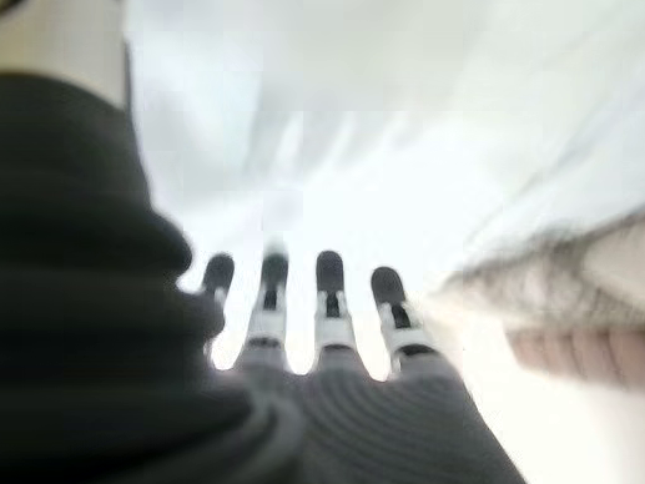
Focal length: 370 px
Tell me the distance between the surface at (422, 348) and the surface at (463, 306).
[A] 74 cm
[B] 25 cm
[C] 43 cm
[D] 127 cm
D
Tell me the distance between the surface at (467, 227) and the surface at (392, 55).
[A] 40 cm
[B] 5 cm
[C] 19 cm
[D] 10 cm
A
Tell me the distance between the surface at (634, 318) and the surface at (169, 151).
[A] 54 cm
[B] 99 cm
B
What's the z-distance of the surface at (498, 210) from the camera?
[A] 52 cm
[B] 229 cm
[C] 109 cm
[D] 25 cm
A
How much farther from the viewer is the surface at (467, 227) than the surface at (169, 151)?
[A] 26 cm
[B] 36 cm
B
